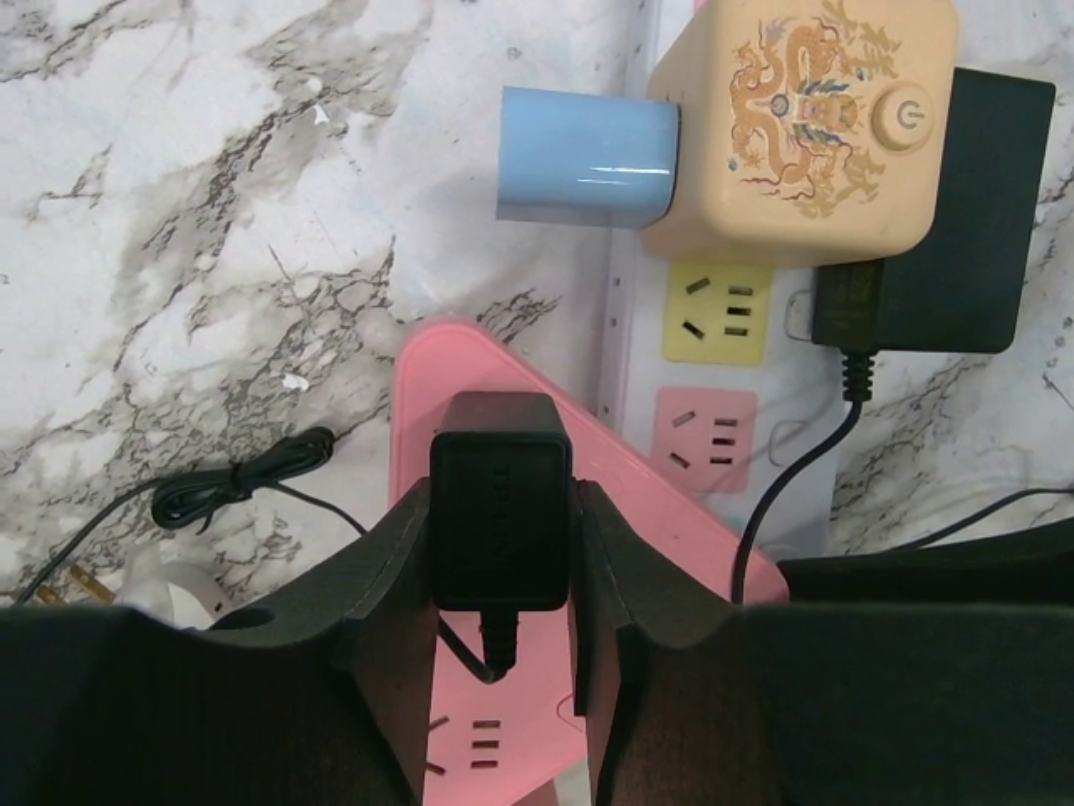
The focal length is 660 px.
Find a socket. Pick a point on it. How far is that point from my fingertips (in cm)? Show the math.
Where the fingertips would meet: pixel (512, 494), depth: about 14.9 cm
Socket: pixel (717, 303), depth: about 20.5 cm
Forward = object depth - fingertip depth = 20.5 - 14.9 = 5.6 cm
Right of the fingertips: about 6.1 cm
Down from the fingertips: about -5.3 cm
Straight-line distance = sqrt(forward^2 + right^2 + down^2) = sqrt(5.6^2 + 6.1^2 + (-5.3)^2) = 9.8 cm
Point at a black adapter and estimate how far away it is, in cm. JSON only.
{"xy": [948, 294], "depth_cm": 17.6}
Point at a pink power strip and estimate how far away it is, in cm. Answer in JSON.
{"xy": [512, 734], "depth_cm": 18.8}
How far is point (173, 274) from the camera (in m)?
0.21
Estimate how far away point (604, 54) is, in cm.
21.7
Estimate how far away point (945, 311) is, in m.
0.18
